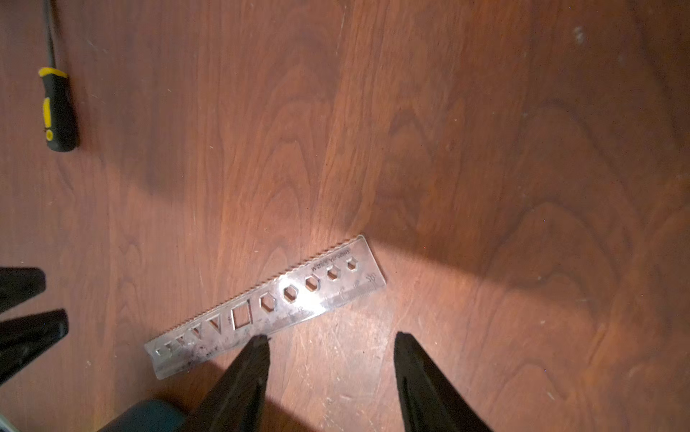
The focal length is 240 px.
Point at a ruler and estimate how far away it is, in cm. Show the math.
Pixel: (341, 275)
Endpoints: (252, 289), (273, 332)
Apparent span = √((273 − 252)² + (332 − 289)²) = 48 px
Actual span ≈ 3.1 cm
Distance from the camera = focal length × actual span / apparent span = 240 × 3.1 / 48 = 15.5 cm
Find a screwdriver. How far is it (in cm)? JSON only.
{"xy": [58, 111], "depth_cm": 19.2}
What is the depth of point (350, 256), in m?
0.141
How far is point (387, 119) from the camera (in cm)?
12.7
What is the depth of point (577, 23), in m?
0.100
